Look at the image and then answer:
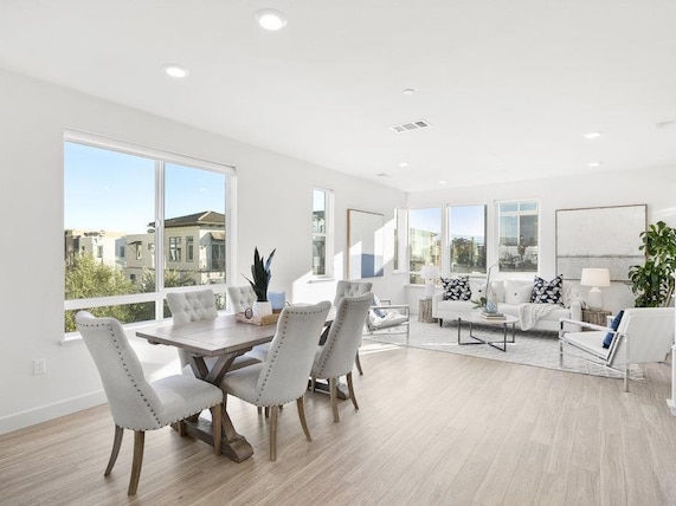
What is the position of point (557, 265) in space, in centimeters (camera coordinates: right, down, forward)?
(375, 21, 664)

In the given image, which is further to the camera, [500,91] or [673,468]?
[500,91]

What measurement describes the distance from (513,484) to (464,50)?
263cm

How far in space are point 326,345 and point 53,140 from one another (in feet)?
8.84

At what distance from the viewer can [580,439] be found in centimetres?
271

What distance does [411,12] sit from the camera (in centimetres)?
211

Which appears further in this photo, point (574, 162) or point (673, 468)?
point (574, 162)

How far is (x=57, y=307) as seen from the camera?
3.07 m

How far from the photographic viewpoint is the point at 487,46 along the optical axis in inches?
96.2

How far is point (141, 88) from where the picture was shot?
10.2ft

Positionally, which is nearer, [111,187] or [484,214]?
[111,187]

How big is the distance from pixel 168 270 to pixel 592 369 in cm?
470

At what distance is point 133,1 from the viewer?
6.67 feet

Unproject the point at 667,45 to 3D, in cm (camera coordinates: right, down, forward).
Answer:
(206, -130, 243)

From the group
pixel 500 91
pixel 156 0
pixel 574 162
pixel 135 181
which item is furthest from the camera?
pixel 574 162

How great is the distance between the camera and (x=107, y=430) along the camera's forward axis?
2834mm

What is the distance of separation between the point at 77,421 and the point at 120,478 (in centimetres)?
110

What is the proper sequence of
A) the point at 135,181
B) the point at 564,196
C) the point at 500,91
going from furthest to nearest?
the point at 564,196
the point at 135,181
the point at 500,91

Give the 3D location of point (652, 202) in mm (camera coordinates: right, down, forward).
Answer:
(4816, -770, 5945)

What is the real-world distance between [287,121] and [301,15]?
1.75 m

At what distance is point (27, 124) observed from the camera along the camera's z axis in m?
2.90

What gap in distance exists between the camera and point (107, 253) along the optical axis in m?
3.51

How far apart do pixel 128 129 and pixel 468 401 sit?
3900mm
